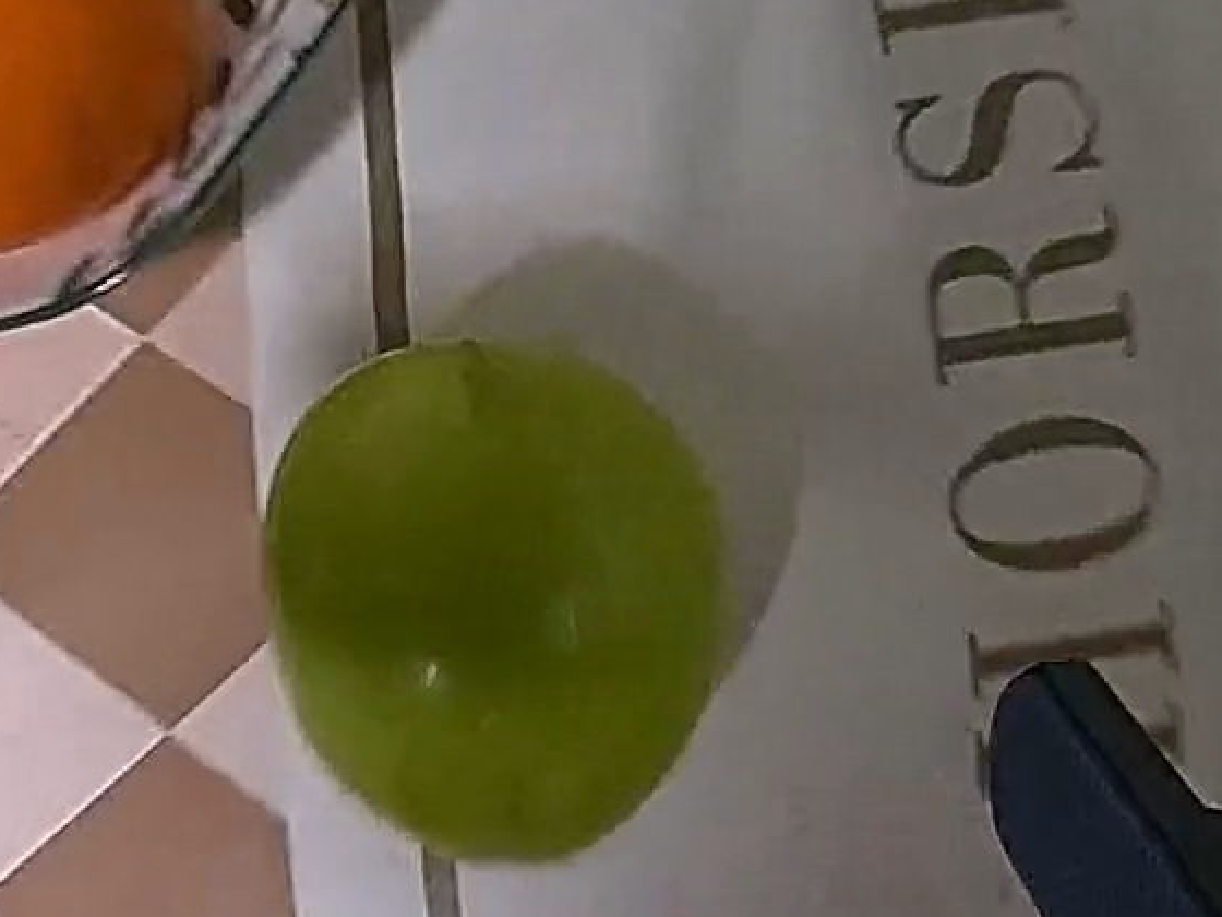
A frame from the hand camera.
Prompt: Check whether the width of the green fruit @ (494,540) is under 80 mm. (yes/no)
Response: yes

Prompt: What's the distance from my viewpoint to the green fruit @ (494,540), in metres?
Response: The green fruit @ (494,540) sits about 0.140 m away.

